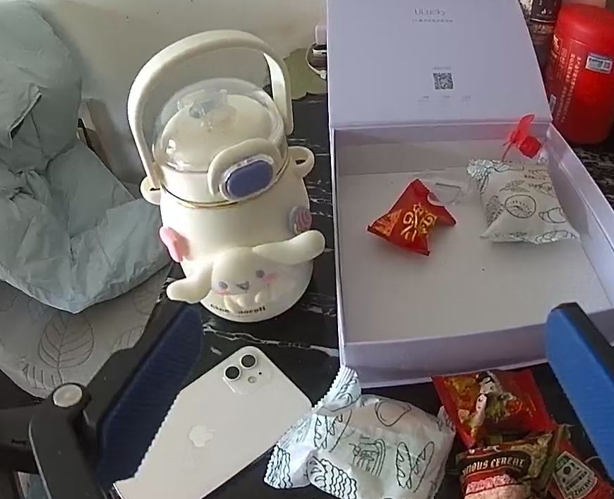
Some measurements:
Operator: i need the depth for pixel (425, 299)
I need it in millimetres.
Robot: 321 millimetres.
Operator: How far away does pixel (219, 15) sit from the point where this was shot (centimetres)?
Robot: 63.0 centimetres.
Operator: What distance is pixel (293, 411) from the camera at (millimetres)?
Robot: 269 millimetres.
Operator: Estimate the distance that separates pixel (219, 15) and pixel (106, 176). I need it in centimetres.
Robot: 39.7 centimetres.
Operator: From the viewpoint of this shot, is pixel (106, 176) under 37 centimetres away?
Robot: No.
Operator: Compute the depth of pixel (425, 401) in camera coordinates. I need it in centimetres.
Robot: 26.9 centimetres.
